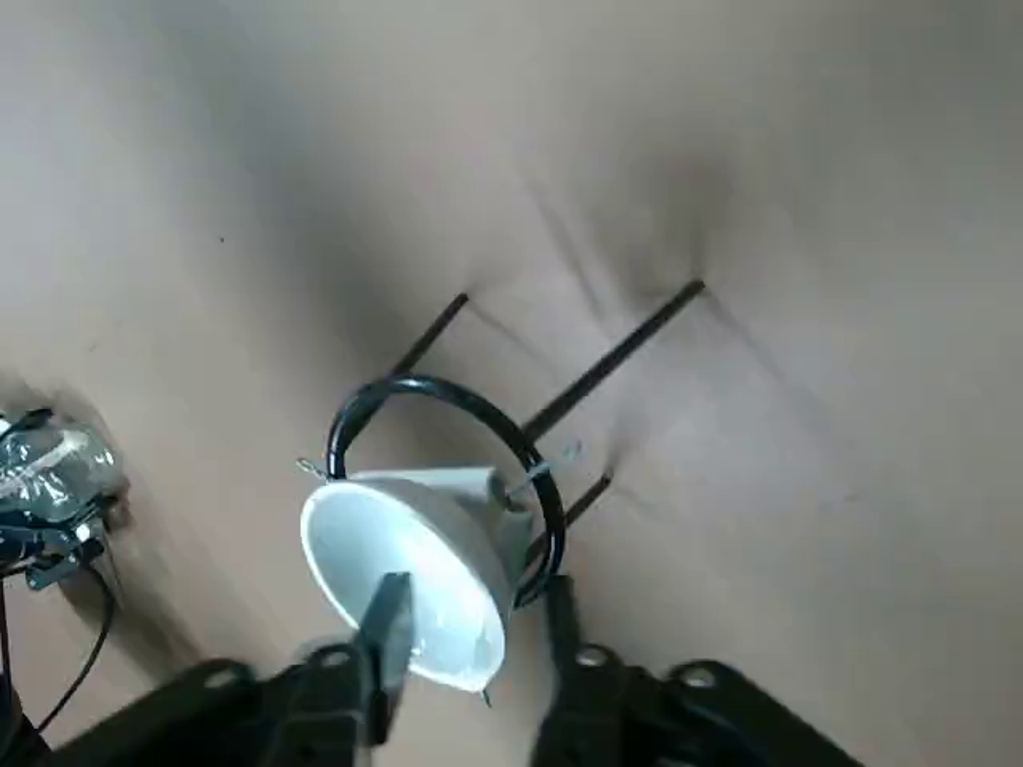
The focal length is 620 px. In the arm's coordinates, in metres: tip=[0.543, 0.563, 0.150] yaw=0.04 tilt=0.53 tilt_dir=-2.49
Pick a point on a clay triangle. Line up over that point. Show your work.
Clay triangle: pixel (537, 472)
Spot straight below the gripper: (499, 576)
Gap right in the image: about 0.004 m
Gap up in the image: about 0.025 m
Image right, in the arm's axes = (cos(yaw), sin(yaw)) = (cos(0.04), sin(0.04)) = (0.999, 0.040)
Image up, in the arm's axes = (-sin(yaw), cos(yaw)) = (-0.040, 0.999)
Move = gap right * image right + gap up * image up = 0.004 * (0.999, 0.040) + 0.025 * (-0.040, 0.999) = (0.003, 0.025) m
Target = tip + move = (0.543, 0.563) + (0.003, 0.025) = (0.546, 0.588) m
Distance to move = sqrt(0.003^2 + 0.025^2) = 0.025 m
Lined up already (within 0.02 m)? 0.025 >= 0.02, so no
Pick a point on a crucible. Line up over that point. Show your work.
Crucible: pixel (451, 595)
Spot straight below the gripper: (499, 576)
Gap right in the image: about -0.011 m
Gap up in the image: about -0.006 m
Image right, in the arm's axes = (cos(yaw), sin(yaw)) = (cos(0.04), sin(0.04)) = (0.999, 0.040)
Image up, in the arm's axes = (-sin(yaw), cos(yaw)) = (-0.040, 0.999)
Move = gap right * image right + gap up * image up = -0.011 * (0.999, 0.040) + (-0.006) * (-0.040, 0.999) = (-0.011, -0.006) m
Target = tip + move = (0.543, 0.563) + (-0.011, -0.006) = (0.532, 0.557) m
Distance to move = sqrt((-0.011)^2 + (-0.006)^2) = 0.013 m
Lined up already (within 0.02 m)? 0.013 < 0.02, so yes
